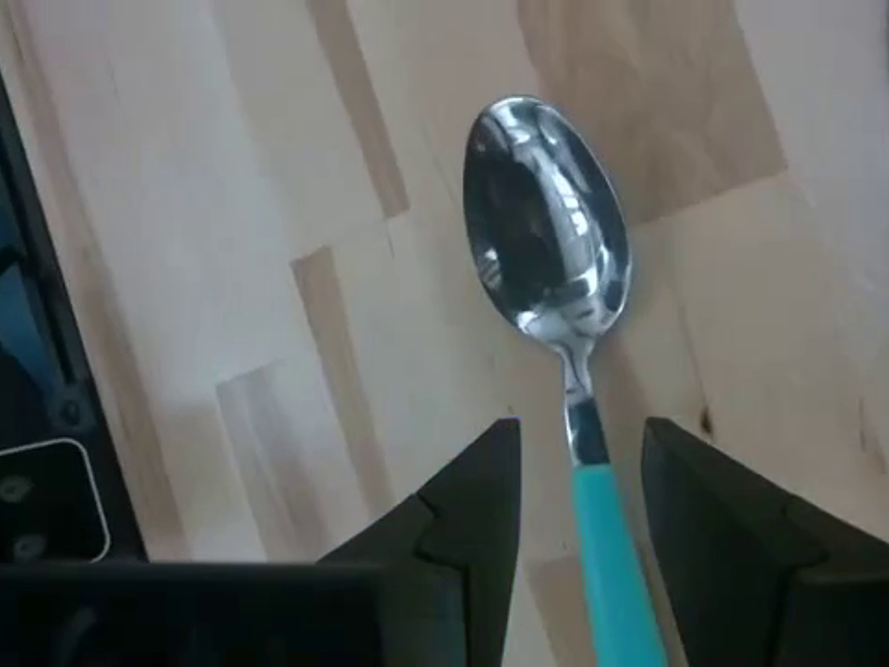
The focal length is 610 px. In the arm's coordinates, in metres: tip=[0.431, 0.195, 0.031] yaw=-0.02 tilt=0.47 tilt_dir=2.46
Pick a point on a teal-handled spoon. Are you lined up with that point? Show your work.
Teal-handled spoon: pixel (550, 243)
Going straight down, the gripper lands at: (632, 402)
Error right in the image ≈ -0.016 m
Error up in the image ≈ 0.037 m
Image right, in the arm's axes = (cos(yaw), sin(yaw)) = (cos(-0.02), sin(-0.02)) = (1.000, -0.020)
Image up, in the arm's axes = (-sin(yaw), cos(yaw)) = (0.020, 1.000)
Move = error right * image right + error up * image up = -0.016 * (1.000, -0.020) + 0.037 * (0.020, 1.000) = (-0.015, 0.037) m
New position = tip + move = (0.431, 0.195) + (-0.015, 0.037) = (0.416, 0.232) m
Distance to move = sqrt((-0.015)^2 + 0.037^2) = 0.040 m
Lined up (within 0.02 m)? 0.040 >= 0.02, so no
